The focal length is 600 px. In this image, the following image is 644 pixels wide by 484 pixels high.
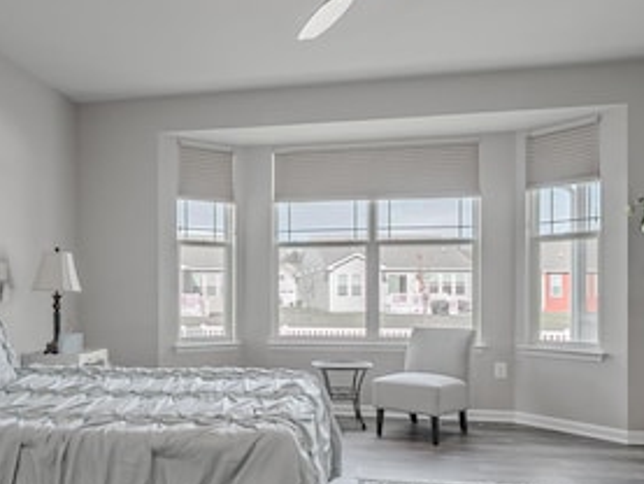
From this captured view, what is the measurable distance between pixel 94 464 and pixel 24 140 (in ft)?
10.9

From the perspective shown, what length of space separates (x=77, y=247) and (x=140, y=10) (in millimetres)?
2465

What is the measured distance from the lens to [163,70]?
15.5 ft

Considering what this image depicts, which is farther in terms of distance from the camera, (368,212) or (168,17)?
(368,212)

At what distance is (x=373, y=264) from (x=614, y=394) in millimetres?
2212

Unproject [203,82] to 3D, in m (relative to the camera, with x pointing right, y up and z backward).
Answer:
(-1.04, 1.32, -5.02)

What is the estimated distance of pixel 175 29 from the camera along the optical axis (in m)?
3.99

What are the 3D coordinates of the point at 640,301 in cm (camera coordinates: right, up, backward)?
(235, -48, -491)

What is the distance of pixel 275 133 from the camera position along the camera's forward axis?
18.0 feet

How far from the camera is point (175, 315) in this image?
17.6ft

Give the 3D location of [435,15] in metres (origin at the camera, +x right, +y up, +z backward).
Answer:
(0.66, 1.40, -4.01)

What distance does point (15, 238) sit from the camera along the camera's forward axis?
4.29m

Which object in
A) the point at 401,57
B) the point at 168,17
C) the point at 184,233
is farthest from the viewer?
the point at 184,233

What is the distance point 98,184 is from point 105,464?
3812 millimetres

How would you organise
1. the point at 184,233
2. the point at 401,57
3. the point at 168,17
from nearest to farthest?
the point at 168,17
the point at 401,57
the point at 184,233

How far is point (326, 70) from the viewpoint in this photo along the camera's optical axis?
489 cm

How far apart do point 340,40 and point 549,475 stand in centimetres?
318

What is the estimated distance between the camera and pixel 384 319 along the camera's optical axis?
5.79 m

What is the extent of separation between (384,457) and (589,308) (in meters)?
2.26

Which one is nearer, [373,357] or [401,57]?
[401,57]

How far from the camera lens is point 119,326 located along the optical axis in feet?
17.2

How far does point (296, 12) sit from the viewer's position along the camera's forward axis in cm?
387
